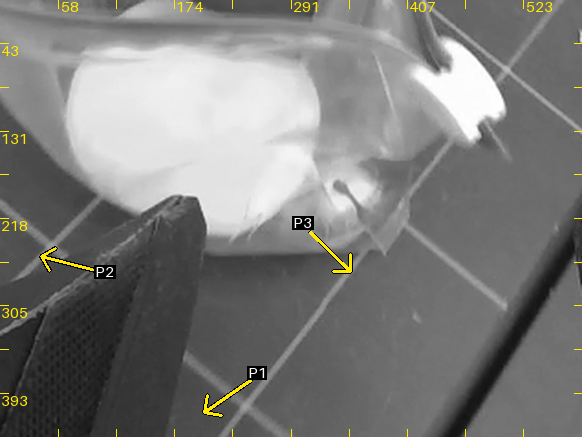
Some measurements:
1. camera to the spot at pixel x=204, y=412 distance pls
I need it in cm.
roughly 32.1 cm
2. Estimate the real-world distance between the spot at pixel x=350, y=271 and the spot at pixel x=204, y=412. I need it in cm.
roughly 8.6 cm
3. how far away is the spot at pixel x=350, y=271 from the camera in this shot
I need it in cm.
roughly 33.9 cm
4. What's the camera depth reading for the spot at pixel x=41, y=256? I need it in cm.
roughly 32.9 cm
